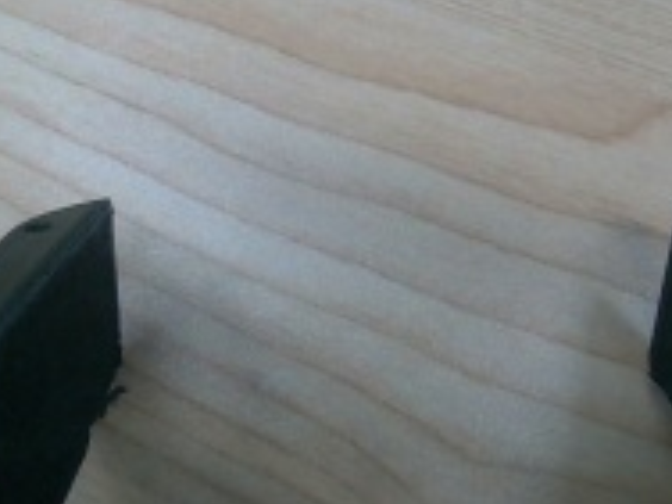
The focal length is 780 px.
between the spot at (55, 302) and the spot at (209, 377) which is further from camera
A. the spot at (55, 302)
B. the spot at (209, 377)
B. the spot at (209, 377)
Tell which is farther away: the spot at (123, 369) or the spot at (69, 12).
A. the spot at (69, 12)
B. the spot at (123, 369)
A. the spot at (69, 12)
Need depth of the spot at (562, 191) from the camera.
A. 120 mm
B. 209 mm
A. 120 mm
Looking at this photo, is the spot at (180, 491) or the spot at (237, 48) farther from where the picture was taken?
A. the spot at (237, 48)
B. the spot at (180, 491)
A. the spot at (237, 48)
